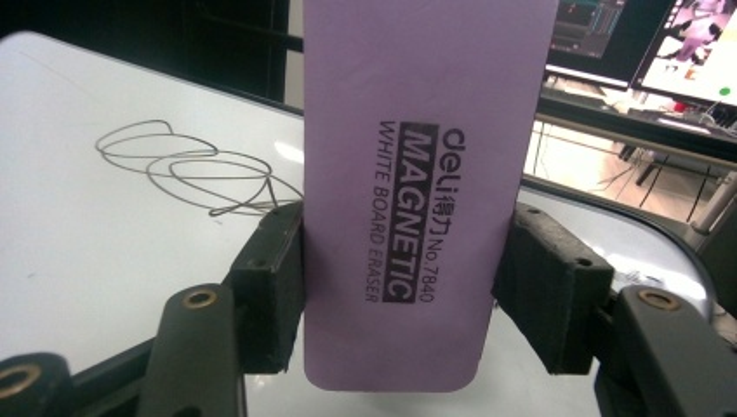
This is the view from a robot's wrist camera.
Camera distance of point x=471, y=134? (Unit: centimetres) 8 centimetres
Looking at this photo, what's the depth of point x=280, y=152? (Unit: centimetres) 18 centimetres
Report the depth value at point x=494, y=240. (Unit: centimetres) 9 centimetres
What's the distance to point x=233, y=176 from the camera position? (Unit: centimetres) 18 centimetres
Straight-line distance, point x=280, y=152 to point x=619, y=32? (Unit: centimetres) 149 centimetres
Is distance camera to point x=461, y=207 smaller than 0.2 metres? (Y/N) Y
